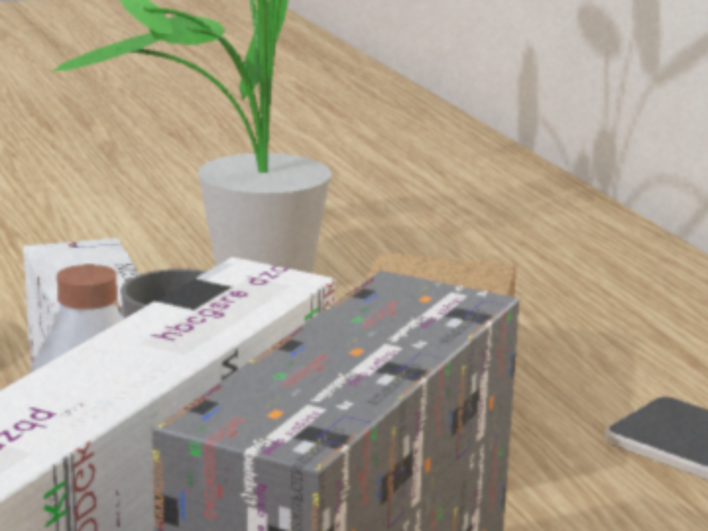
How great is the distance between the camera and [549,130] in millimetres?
1585

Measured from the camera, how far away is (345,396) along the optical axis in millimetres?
563

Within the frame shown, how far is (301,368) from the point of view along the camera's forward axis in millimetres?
584

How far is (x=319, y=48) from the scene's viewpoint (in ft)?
6.57

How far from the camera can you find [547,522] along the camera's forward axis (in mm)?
918

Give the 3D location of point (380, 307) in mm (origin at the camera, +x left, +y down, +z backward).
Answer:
(-10, 17, -640)

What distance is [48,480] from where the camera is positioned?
0.57 m

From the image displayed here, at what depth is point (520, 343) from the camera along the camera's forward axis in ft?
3.80

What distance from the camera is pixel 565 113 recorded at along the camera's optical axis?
1553 millimetres

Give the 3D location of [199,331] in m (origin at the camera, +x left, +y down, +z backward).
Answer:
(0.066, 0.028, -0.693)

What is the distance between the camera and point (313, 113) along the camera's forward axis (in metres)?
1.72
